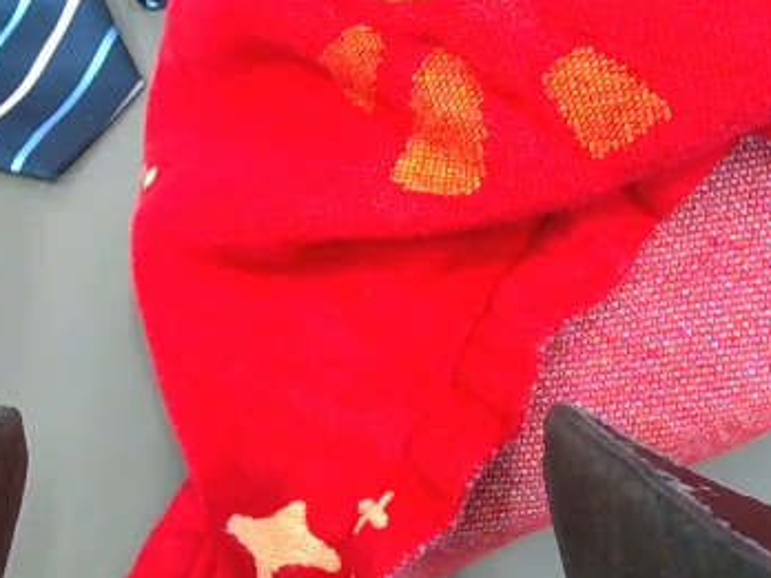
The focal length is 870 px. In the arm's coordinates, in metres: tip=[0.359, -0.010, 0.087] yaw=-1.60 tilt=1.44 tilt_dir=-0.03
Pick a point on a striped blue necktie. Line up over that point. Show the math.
Striped blue necktie: at (23, 67)
Spot straight below the gripper: (293, 503)
Gap right in the image ~ -0.091 m
Gap up in the image ~ 0.159 m
Image right, in the arm's axes = (cos(yaw), sin(yaw)) = (cos(-1.60), sin(-1.60)) = (-0.029, -1.000)
Image up, in the arm's axes = (-sin(yaw), cos(yaw)) = (1.000, -0.029)
Move = gap right * image right + gap up * image up = -0.091 * (-0.029, -1.000) + 0.159 * (1.000, -0.029) = (0.162, 0.086) m
New position = tip + move = (0.359, -0.010) + (0.162, 0.086) = (0.521, 0.076) m
Length of the move = sqrt(0.162**2 + 0.086**2) = 0.183 m
Lined up before moving (within 0.02 m)? 0.183 >= 0.02, so no
